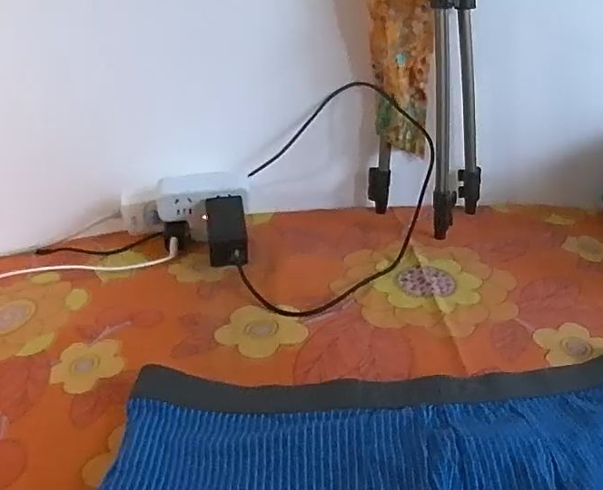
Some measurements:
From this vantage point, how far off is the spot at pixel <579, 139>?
61.5 centimeters.
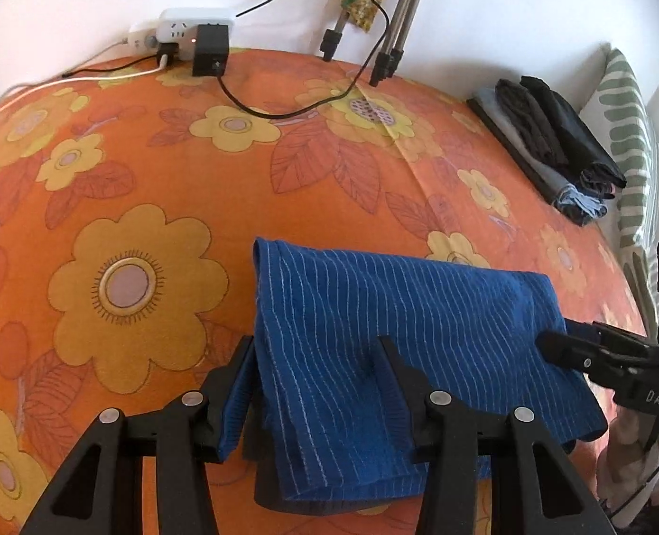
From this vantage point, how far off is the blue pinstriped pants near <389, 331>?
12.0 centimeters.
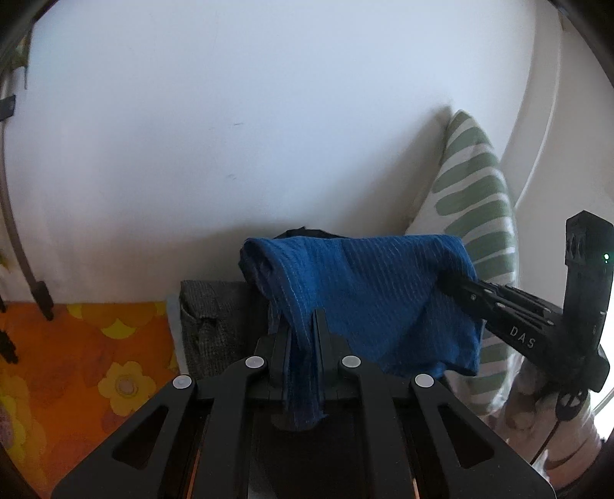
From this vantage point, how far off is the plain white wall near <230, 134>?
19.7 centimeters.
